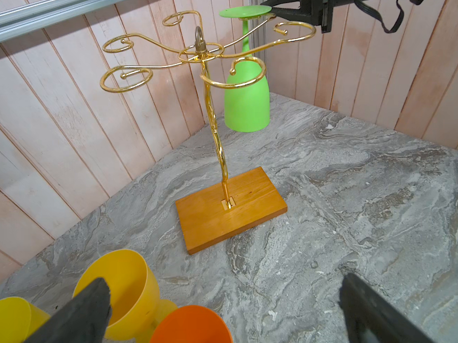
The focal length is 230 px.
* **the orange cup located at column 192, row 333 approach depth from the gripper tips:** 91 millimetres
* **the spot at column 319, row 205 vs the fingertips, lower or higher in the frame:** Higher
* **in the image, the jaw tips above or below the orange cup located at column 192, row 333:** Above
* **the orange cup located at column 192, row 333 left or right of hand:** Left
